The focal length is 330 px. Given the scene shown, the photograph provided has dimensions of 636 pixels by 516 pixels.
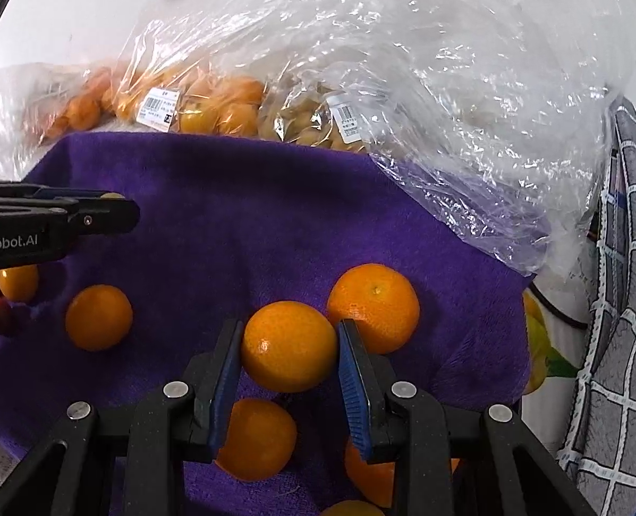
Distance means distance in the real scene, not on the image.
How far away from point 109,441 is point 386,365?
0.081m

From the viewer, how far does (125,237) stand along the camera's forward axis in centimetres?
18.1

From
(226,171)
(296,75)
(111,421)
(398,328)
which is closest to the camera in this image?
(111,421)

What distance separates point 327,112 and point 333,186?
0.204 ft

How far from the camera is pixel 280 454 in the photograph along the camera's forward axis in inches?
3.87

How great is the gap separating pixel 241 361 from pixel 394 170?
0.400ft

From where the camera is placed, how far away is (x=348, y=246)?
17.9 centimetres

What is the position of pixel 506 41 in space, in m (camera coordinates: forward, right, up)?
(0.135, 0.113, 0.122)

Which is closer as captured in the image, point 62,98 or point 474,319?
point 474,319

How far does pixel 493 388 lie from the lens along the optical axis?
0.355ft

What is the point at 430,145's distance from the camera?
17.3 cm

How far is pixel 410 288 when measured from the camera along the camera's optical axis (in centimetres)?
13.5

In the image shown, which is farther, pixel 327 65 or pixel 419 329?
pixel 327 65

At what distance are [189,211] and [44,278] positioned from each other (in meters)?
0.112

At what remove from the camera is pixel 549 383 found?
137 mm

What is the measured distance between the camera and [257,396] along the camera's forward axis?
5.15 inches

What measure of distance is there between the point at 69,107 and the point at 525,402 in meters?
0.458

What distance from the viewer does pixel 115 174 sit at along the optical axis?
0.207m

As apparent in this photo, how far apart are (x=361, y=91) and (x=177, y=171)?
134 millimetres

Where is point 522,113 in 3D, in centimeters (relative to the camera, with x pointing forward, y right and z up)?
(15.1, 12.2, 8.2)

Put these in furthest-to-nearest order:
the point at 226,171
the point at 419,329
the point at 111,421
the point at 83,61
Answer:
the point at 83,61
the point at 226,171
the point at 419,329
the point at 111,421

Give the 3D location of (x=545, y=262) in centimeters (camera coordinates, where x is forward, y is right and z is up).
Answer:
(12.9, 10.9, -0.3)

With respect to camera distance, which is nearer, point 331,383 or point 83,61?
point 331,383
